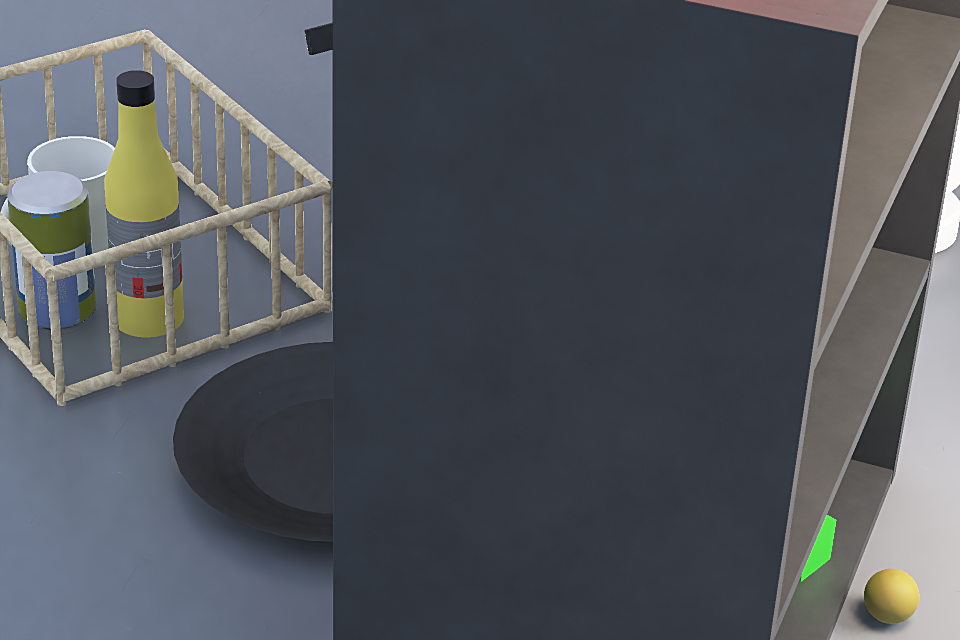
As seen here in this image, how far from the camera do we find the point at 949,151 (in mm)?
1604

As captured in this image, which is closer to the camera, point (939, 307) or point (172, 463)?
point (172, 463)

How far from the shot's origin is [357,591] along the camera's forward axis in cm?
141.7

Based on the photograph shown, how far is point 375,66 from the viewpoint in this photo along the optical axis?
3.945 ft

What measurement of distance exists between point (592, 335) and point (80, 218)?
0.737m

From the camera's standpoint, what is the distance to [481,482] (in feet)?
4.363

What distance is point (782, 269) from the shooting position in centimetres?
117.4

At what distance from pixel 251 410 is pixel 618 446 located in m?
0.595

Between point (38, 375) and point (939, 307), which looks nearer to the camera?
point (38, 375)

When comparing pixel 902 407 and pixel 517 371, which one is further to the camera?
pixel 902 407

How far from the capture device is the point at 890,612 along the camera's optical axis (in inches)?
63.68

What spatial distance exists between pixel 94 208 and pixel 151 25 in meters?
0.469

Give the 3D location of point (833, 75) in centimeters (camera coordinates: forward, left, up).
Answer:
(110.4, -17.4, 12.0)

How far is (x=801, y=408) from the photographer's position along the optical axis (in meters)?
1.216

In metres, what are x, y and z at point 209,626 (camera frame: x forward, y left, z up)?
(1.611, 0.194, -0.220)

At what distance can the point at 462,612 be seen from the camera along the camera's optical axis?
1.392m

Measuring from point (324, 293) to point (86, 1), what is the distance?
0.646 meters
